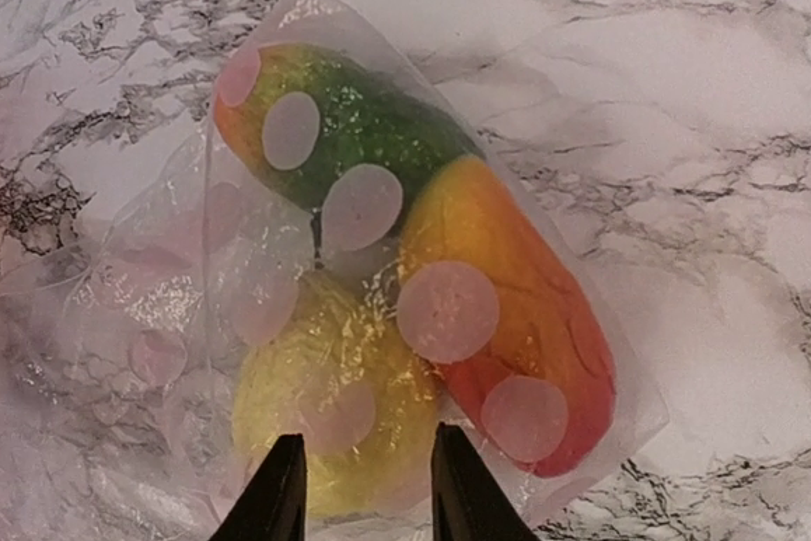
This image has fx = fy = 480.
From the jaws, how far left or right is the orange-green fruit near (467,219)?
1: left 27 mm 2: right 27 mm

2

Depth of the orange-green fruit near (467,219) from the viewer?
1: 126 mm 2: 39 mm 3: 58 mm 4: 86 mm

1

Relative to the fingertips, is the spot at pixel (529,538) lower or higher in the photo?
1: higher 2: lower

2

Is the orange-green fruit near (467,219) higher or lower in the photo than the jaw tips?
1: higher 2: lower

1

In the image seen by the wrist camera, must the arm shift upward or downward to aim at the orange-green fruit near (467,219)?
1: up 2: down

1

